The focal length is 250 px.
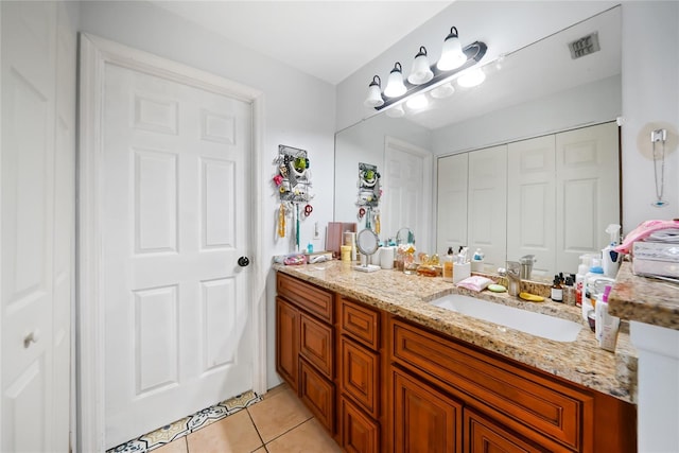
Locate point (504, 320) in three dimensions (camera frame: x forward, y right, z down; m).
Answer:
(1.04, 0.68, 0.39)

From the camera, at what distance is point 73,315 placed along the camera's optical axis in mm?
1197

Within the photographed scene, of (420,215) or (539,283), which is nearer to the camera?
(539,283)

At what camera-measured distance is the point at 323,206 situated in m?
2.04

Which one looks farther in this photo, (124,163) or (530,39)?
(124,163)

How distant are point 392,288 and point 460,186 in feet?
2.21

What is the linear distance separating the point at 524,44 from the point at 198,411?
2647 millimetres

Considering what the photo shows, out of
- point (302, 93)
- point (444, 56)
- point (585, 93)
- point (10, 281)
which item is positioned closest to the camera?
point (10, 281)

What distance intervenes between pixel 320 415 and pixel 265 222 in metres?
1.21

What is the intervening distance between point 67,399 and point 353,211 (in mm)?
1802

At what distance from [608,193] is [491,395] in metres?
0.85

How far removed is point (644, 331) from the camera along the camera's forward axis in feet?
1.40

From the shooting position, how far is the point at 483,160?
125 centimetres

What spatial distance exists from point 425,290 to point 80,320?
1663mm

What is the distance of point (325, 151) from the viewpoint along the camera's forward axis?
81.8 inches

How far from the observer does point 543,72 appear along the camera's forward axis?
1.08m

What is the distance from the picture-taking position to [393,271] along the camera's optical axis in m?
1.60

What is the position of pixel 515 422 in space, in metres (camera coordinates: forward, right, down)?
(0.65, 0.45, 0.51)

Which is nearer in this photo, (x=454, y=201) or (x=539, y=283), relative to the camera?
(x=539, y=283)

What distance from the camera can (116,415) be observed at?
1.33 metres

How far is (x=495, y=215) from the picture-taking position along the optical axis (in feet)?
4.01

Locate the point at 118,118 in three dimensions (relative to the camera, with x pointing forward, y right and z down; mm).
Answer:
(1319, -1165, -570)

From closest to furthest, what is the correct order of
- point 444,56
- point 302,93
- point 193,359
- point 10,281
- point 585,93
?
point 10,281, point 585,93, point 444,56, point 193,359, point 302,93
